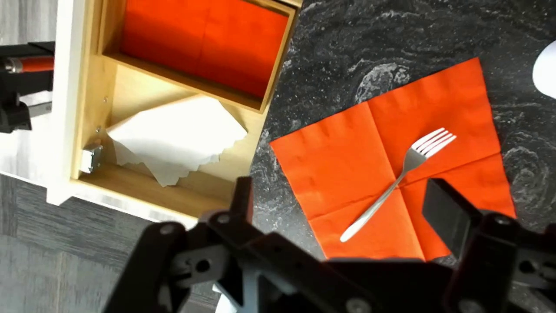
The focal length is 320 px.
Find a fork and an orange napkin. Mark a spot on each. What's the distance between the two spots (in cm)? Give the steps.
Fork: pixel (429, 144), depth: about 38.3 cm
Orange napkin: pixel (340, 157), depth: about 40.2 cm
Difference in the image plane: about 10.4 cm
Depth difference = 40.2 - 38.3 = 1.9 cm
Total distance = sqrt(difference in the image plane^2 + depth difference^2) = sqrt(10.4^2 + 1.9^2) = 10.6 cm
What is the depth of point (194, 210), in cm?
55.9
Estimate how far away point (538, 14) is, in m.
0.33
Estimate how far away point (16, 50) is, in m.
0.51
